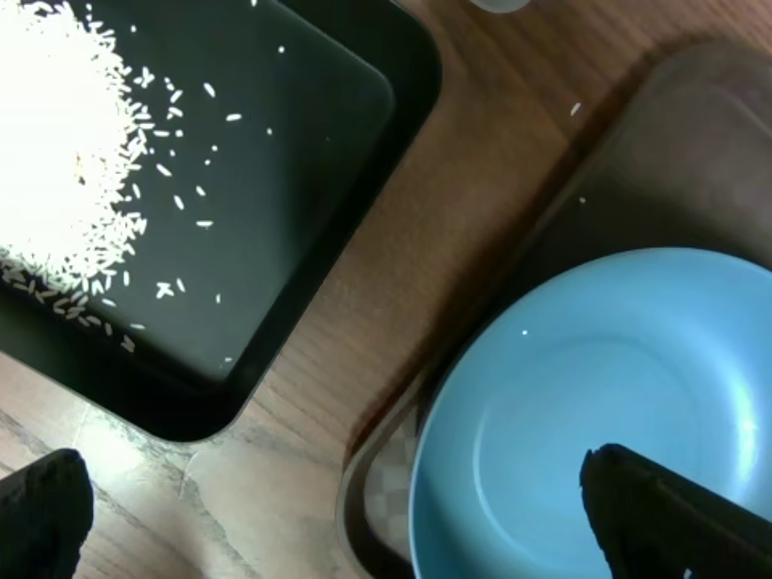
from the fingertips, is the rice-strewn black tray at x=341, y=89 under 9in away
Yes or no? Yes
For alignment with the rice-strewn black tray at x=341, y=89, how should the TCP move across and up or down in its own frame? Right 0.1in / up 2.0in
